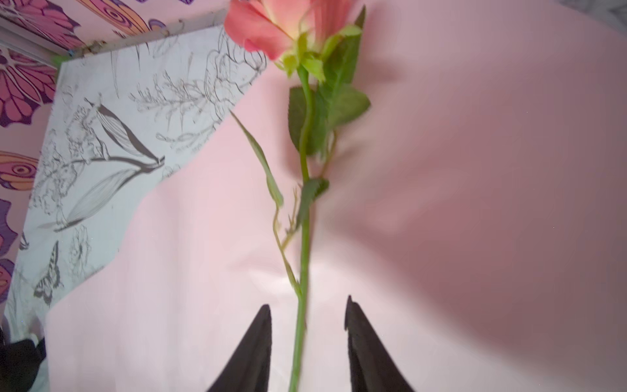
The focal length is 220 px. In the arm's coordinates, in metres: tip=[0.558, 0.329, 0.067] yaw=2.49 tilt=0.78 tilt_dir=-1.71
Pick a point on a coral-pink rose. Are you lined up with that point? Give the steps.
Coral-pink rose: pixel (288, 26)
Spot straight below the gripper: (337, 293)
Gap right in the image: about -0.009 m
Gap up in the image: about 0.139 m
Image right, in the arm's axes = (cos(yaw), sin(yaw)) = (cos(2.49), sin(2.49)) = (-0.795, 0.606)
Image up, in the arm's axes = (-sin(yaw), cos(yaw)) = (-0.606, -0.795)
Move = gap right * image right + gap up * image up = -0.009 * (-0.795, 0.606) + 0.139 * (-0.606, -0.795) = (-0.077, -0.116) m
New position = tip + move = (0.558, 0.329) + (-0.077, -0.116) = (0.481, 0.213) m
Distance to move = sqrt((-0.077)^2 + (-0.116)^2) = 0.139 m
Lined up (within 0.02 m)? 0.139 >= 0.02, so no
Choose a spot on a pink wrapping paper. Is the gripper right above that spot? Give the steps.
Pink wrapping paper: pixel (475, 170)
Spot straight below the gripper: (337, 293)
Gap right in the image: about 0.076 m
Gap up in the image: about 0.062 m
Image right, in the arm's axes = (cos(yaw), sin(yaw)) = (cos(2.49), sin(2.49)) = (-0.795, 0.606)
Image up, in the arm's axes = (-sin(yaw), cos(yaw)) = (-0.606, -0.795)
Move = gap right * image right + gap up * image up = 0.076 * (-0.795, 0.606) + 0.062 * (-0.606, -0.795) = (-0.098, -0.003) m
New position = tip + move = (0.558, 0.329) + (-0.098, -0.003) = (0.460, 0.326) m
Distance to move = sqrt((-0.098)^2 + (-0.003)^2) = 0.098 m
Lined up (within 0.02 m)? 0.098 >= 0.02, so no
